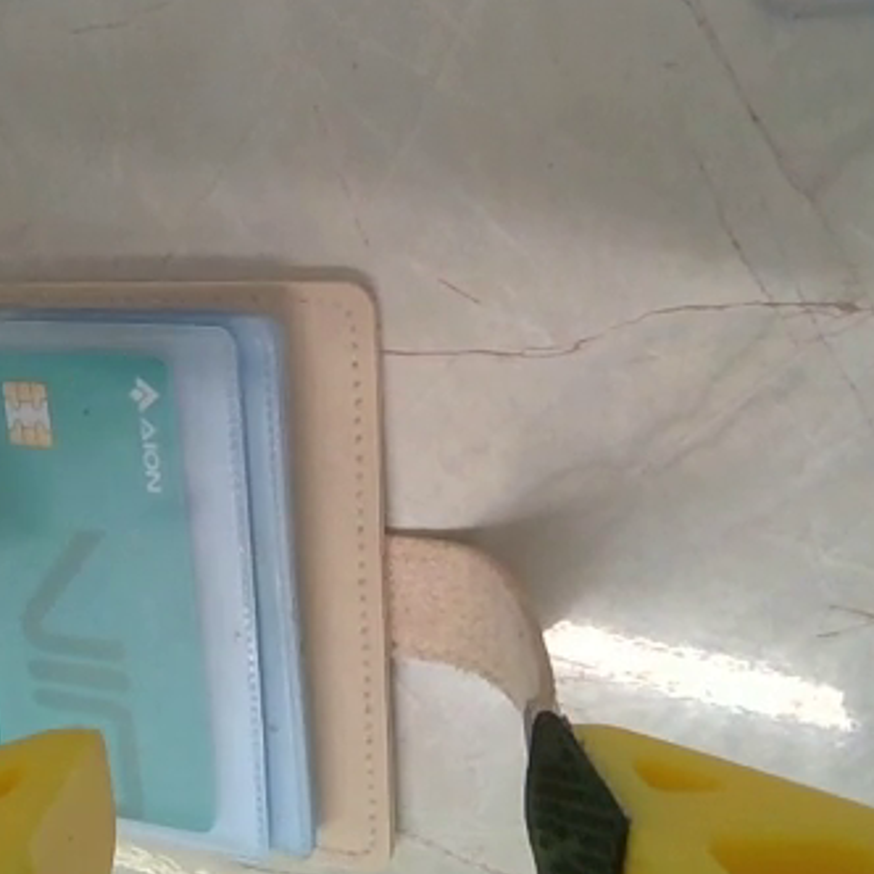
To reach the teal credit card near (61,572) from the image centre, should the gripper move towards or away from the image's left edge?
towards

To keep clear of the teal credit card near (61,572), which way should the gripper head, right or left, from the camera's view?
right

